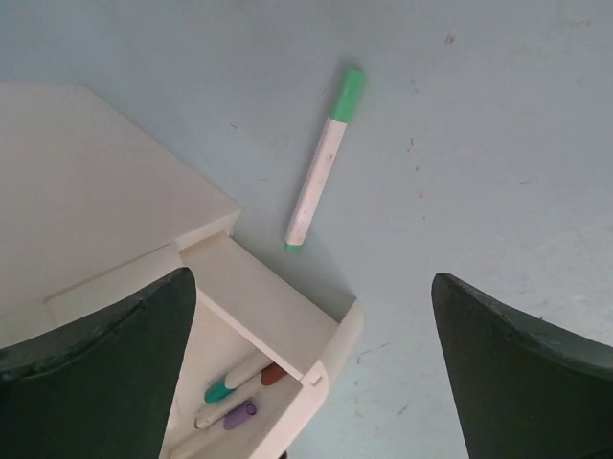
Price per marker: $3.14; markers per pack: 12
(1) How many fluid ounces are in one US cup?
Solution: There are 8 US fluid ounces in one US cup.
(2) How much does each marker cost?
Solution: $3.14 per marker
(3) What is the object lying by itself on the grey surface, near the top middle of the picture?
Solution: It is a marker pen.
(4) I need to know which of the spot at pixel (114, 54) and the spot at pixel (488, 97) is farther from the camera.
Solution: The spot at pixel (114, 54)
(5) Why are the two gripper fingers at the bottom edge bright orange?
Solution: They aren't orange; the two gripper fingers are black.
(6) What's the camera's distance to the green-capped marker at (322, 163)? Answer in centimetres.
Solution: Approximately 25.4 cm
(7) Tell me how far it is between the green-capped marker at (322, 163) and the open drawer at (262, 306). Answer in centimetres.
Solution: Approximately 9.4 cm
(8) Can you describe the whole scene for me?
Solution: The camera looks down on a grey, slightly marked surface with a single pen lying on it. At the lower left is a pale box-like unit with an open drawer holding a few more pens. Two dark gripper fingers reach in from the lower left and lower right.
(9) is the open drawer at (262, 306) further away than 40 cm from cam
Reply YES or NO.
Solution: NO
